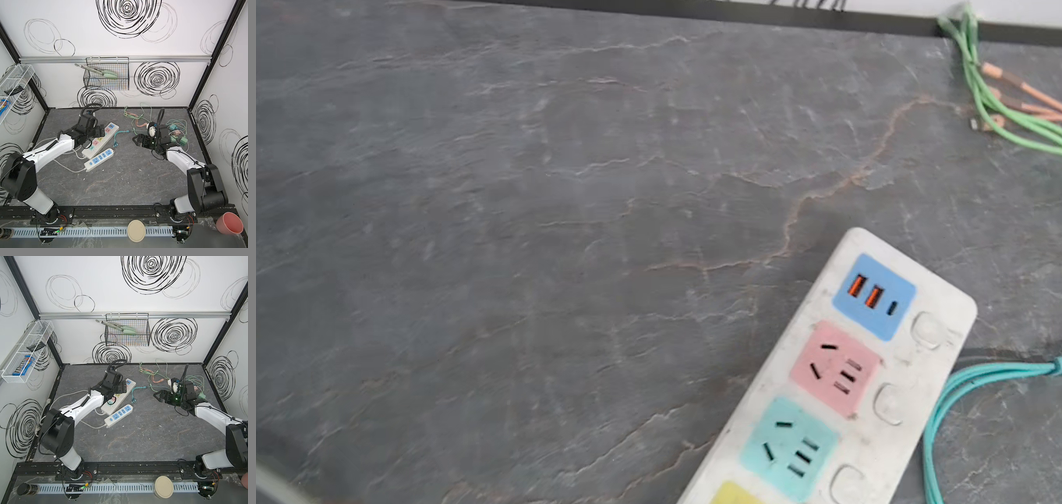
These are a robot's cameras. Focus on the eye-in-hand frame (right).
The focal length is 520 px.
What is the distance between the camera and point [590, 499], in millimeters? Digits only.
245
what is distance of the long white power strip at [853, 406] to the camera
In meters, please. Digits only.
0.225
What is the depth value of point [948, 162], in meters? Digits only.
0.314
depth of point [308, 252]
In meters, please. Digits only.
0.313
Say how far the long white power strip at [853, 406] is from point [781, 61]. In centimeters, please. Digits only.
22.7
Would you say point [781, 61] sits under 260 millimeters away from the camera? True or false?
False
